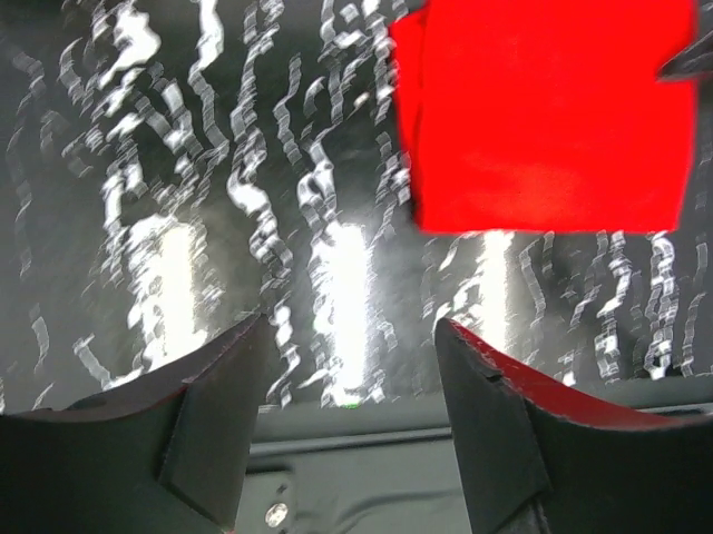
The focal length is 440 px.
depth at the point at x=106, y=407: 6.9 centimeters.
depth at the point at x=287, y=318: 36.0 centimeters.
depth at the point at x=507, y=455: 8.4 centimeters.
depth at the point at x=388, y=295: 37.6 centimeters.
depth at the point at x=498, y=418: 8.9 centimeters.
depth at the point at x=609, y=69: 36.3 centimeters.
